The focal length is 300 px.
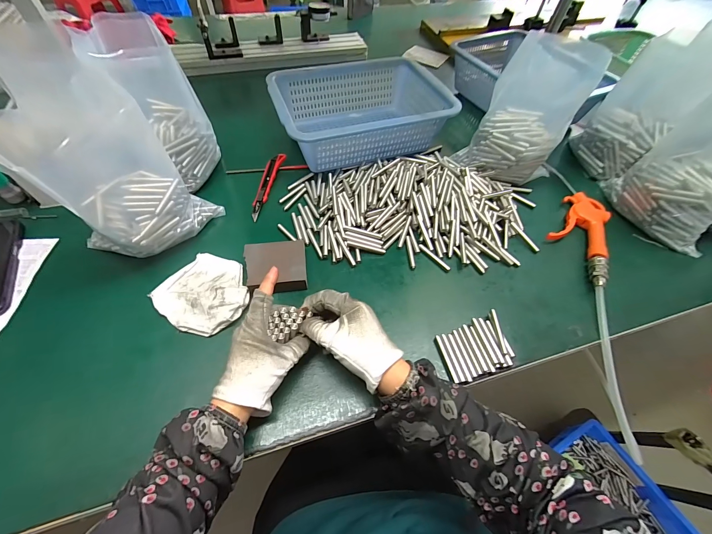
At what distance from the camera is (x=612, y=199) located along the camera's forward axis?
539mm

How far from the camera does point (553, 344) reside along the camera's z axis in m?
0.388

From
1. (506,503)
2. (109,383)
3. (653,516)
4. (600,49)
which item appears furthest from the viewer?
(653,516)

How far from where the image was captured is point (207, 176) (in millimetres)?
524

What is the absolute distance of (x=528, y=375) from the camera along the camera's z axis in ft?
3.594

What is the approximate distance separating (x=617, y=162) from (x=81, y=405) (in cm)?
87.9

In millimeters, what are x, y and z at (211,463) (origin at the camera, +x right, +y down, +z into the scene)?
(-120, 164, 254)

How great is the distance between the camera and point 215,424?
0.859 feet

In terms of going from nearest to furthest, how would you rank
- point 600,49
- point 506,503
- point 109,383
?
1. point 506,503
2. point 109,383
3. point 600,49

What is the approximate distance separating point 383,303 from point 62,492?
38.7 cm

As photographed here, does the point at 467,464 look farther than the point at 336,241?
No

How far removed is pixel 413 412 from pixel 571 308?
0.285 m

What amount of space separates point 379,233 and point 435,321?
0.157 metres

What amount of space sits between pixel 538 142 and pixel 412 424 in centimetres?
45.7

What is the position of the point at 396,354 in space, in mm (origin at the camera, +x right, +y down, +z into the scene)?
(40, 87, 301)

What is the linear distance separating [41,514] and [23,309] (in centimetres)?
24.2

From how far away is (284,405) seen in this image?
1.083ft

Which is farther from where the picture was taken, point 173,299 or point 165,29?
point 165,29

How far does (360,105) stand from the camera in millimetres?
670

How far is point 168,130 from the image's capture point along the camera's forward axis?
466 millimetres

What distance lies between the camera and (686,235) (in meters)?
0.472

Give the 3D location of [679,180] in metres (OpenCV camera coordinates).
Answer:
(0.480, -0.129, 0.452)

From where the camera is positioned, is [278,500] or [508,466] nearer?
[508,466]
